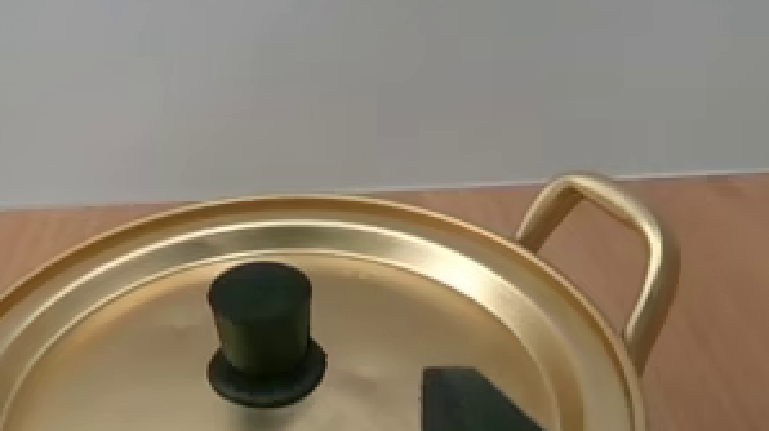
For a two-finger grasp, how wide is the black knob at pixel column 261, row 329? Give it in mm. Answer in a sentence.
From the image, the width of the black knob at pixel column 261, row 329 is estimated at 21 mm.
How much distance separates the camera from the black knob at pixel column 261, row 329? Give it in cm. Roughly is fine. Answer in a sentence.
The depth of the black knob at pixel column 261, row 329 is 22 cm.
